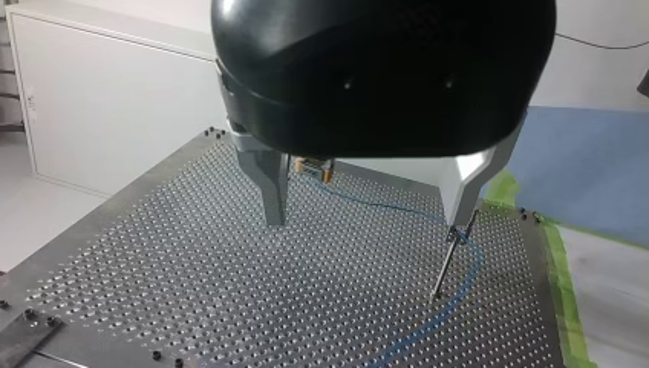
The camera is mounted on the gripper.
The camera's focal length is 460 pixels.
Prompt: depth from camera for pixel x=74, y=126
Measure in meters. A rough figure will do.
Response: 1.85m from the camera.

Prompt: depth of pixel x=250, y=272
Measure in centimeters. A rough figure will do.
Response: It's roughly 73cm from the lens.

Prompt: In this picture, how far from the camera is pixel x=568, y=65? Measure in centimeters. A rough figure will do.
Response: Somewhere near 149cm.

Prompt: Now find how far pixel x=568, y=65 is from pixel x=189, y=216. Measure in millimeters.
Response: I'd say 1296mm.

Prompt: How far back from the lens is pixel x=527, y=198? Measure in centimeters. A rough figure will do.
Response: Approximately 125cm.

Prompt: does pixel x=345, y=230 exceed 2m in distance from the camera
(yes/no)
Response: no

